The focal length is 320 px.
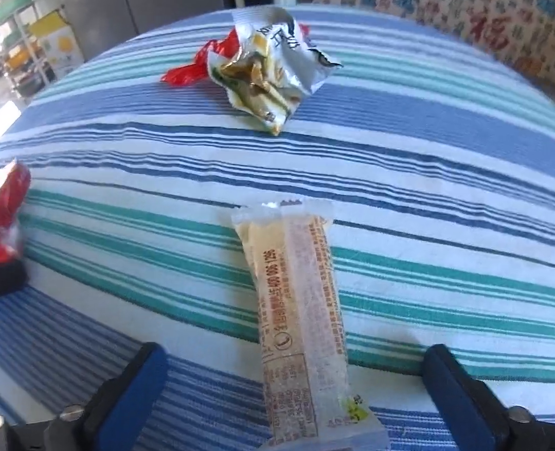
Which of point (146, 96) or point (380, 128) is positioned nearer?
point (380, 128)

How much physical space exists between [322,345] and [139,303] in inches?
2.89

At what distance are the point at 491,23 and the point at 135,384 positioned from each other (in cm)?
90.4

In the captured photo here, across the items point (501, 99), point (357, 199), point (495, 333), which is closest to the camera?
point (495, 333)

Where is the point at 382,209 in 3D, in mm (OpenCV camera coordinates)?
(47, -8, 139)

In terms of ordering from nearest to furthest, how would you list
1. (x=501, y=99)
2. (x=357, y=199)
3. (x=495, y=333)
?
(x=495, y=333) < (x=357, y=199) < (x=501, y=99)

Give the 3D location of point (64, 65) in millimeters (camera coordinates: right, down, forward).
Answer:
(-1028, -800, 1140)

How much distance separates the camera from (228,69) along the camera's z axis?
17.9cm

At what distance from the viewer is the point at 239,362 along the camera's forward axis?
10.3cm

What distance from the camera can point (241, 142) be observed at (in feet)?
0.569

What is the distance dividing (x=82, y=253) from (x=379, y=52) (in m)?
0.259

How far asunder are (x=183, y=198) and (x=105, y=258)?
1.84 inches

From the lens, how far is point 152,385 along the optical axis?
8.8 centimetres

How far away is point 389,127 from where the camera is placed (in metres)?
0.174

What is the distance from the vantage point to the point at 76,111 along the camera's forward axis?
0.699ft

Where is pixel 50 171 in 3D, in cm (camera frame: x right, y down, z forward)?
(-14.9, -3.9, 16.9)

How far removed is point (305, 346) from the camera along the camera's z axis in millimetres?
97

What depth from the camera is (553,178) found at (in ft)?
0.460

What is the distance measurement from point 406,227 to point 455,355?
0.059m

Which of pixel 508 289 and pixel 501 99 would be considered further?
pixel 501 99

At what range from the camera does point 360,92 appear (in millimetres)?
198

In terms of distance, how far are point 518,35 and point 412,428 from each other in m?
0.880

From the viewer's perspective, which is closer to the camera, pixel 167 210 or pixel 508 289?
pixel 508 289
